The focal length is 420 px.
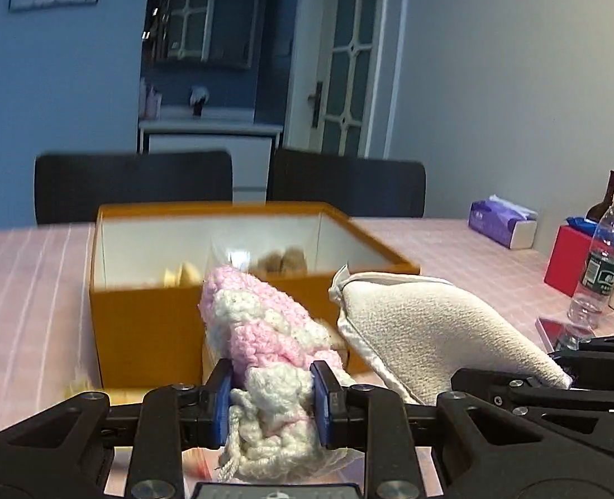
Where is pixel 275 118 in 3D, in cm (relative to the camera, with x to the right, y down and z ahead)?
(-17.4, -75.0, 230.1)

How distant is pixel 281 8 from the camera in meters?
2.13

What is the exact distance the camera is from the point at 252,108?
259.8 cm

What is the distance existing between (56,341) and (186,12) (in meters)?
2.41

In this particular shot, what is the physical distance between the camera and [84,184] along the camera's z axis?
2.366ft

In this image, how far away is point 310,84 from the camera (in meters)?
2.09

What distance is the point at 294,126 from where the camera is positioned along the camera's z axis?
84.58 inches

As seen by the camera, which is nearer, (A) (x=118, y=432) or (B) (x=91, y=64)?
(A) (x=118, y=432)

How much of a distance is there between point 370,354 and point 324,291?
103 mm

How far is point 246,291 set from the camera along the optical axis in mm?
153

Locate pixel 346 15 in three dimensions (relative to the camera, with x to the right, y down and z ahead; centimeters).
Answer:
(20.3, -112.9, 178.5)

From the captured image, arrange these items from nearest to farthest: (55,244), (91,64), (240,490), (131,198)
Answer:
(240,490) → (55,244) → (131,198) → (91,64)

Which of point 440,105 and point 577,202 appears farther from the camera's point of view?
point 440,105

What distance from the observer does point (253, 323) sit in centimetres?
14.0

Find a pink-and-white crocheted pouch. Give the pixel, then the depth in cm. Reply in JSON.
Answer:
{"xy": [270, 339], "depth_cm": 13.7}

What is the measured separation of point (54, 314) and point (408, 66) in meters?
1.30

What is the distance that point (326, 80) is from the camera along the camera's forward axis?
201.1 cm

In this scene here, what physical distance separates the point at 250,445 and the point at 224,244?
405 millimetres
